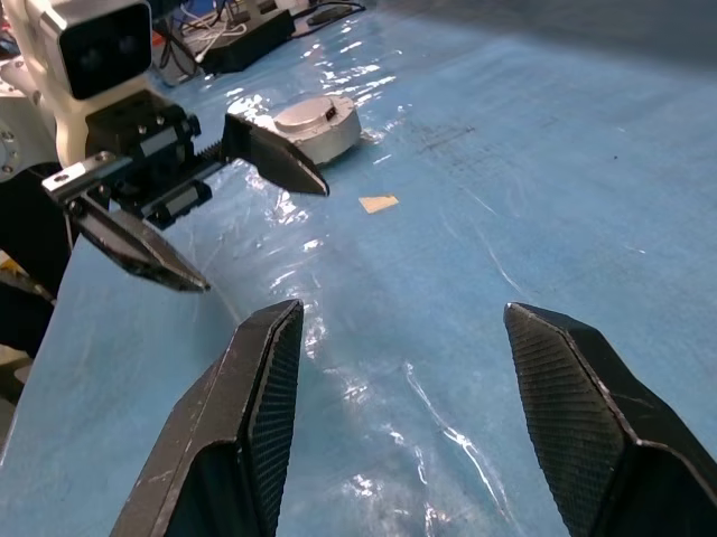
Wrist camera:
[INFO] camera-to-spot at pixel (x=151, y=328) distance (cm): 30
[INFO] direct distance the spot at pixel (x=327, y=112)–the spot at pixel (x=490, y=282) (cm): 22
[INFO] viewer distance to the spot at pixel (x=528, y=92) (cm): 38
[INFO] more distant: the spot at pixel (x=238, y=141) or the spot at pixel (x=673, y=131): spot at pixel (x=673, y=131)
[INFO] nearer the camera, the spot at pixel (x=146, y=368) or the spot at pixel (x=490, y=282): spot at pixel (x=490, y=282)
